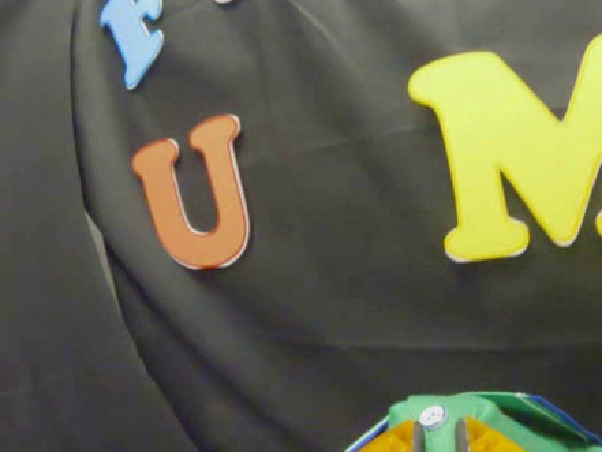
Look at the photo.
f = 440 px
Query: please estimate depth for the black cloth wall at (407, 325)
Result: About 25.3 inches from the camera.
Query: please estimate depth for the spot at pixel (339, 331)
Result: About 28.0 inches from the camera.
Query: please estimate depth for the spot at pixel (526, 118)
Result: About 18.7 inches from the camera.
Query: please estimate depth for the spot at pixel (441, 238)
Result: About 22.8 inches from the camera.
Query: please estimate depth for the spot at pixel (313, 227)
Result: About 27.0 inches from the camera.
